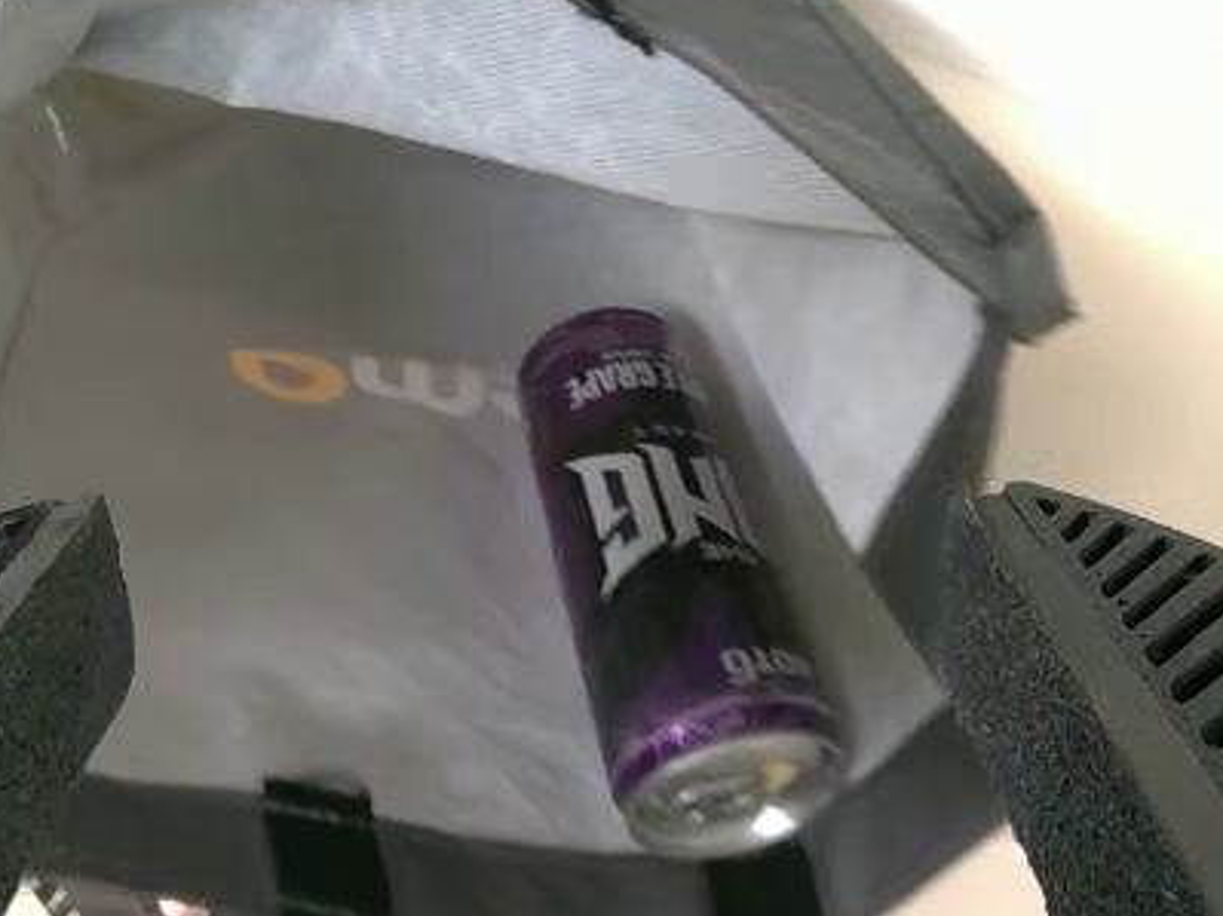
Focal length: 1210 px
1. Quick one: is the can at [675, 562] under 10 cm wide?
yes
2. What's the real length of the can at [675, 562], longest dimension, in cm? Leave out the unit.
16.0
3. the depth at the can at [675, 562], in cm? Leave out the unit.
29.9
